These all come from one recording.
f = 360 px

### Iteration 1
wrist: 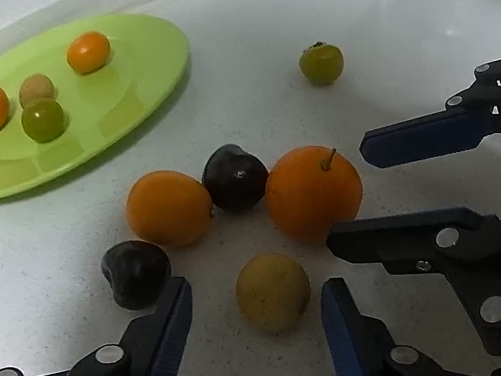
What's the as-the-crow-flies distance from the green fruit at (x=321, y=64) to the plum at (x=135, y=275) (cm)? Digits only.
17.1


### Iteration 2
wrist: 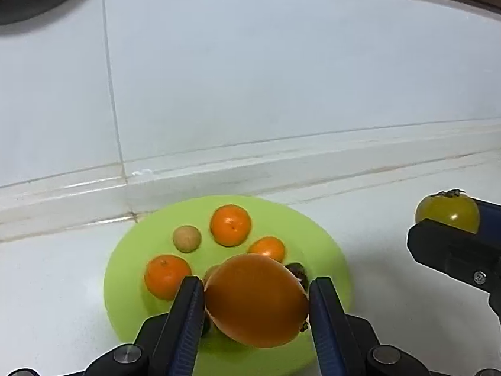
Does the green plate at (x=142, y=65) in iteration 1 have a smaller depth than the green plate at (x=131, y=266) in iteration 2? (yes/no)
yes

